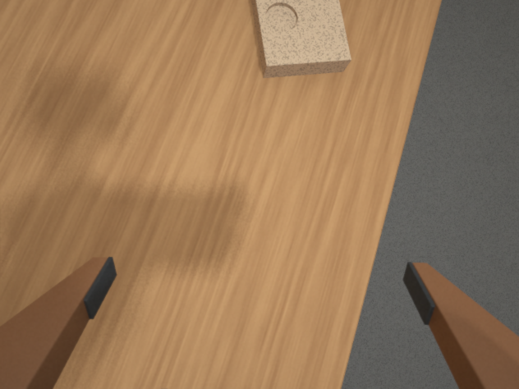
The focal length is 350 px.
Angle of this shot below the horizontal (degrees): 78 degrees
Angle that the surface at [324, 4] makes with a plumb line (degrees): 90 degrees
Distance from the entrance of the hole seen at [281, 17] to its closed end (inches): 0.2 inches
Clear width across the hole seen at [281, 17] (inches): 1.3 inches
